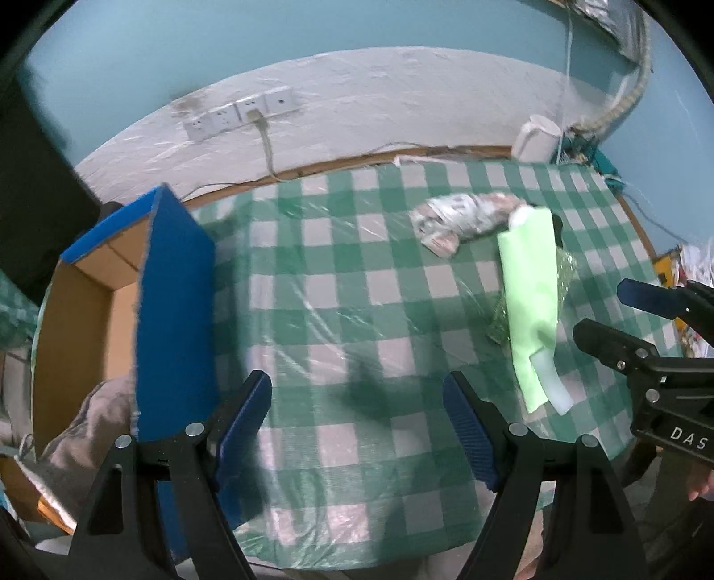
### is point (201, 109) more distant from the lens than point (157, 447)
yes

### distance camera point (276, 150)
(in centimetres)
73.8

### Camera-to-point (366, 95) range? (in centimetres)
61.7

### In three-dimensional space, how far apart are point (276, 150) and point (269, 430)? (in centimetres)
81.2

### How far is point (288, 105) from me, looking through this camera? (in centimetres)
60.4

